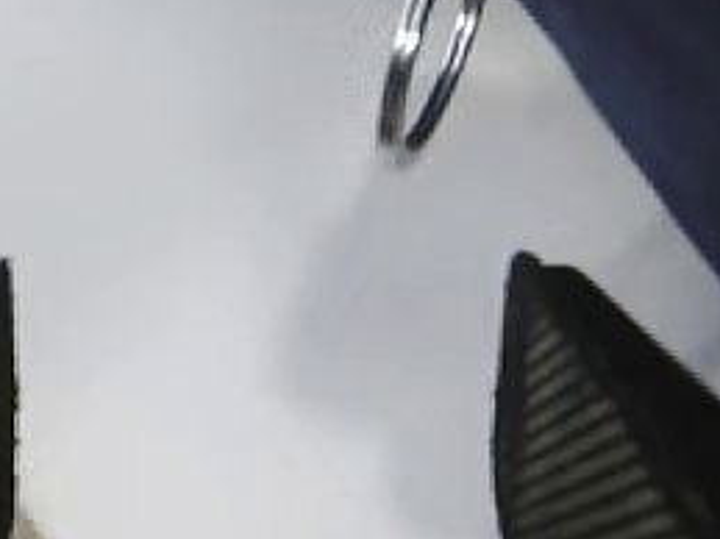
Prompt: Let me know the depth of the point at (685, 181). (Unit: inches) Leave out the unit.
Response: 5.9

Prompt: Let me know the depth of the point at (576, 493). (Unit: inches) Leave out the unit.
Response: 4.0

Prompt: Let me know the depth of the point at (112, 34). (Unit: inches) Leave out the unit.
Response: 8.6

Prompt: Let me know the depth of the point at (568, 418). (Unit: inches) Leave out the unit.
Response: 4.0

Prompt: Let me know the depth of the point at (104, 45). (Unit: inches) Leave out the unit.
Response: 8.6

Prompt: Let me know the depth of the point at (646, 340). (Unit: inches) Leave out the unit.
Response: 4.2

